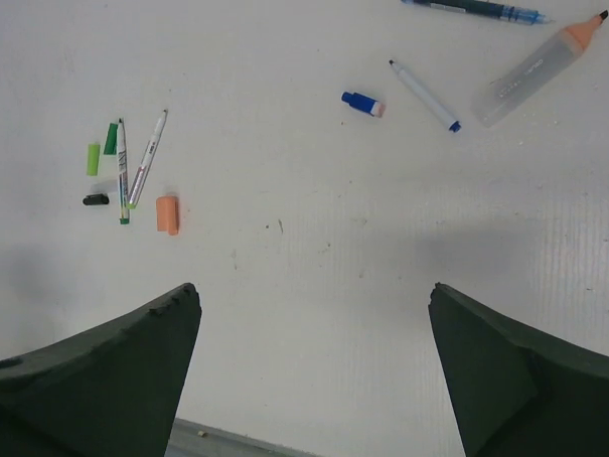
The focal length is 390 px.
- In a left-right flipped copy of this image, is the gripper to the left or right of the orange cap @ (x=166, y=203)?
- left
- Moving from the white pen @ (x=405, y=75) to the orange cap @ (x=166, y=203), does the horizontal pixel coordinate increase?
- no
